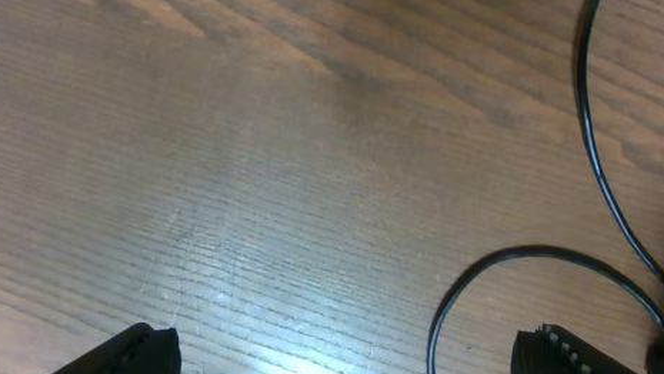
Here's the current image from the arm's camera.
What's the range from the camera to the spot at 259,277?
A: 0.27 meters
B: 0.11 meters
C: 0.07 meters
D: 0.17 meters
A
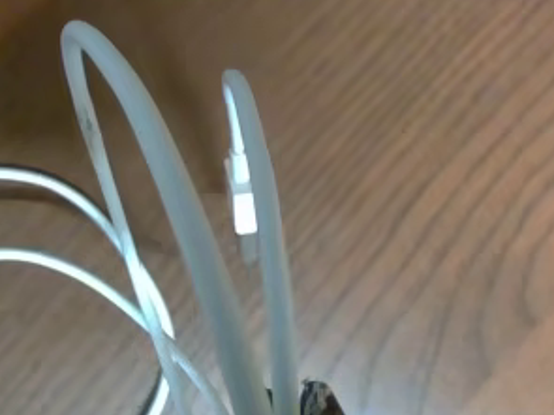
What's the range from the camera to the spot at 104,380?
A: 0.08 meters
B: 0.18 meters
B
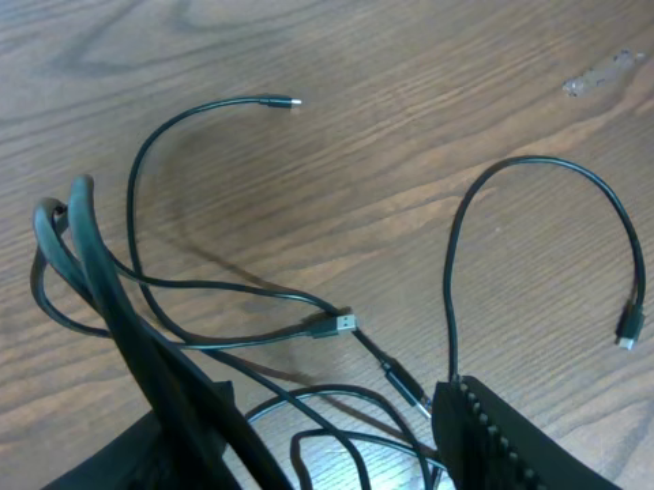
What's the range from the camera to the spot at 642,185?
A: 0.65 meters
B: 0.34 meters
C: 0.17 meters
B
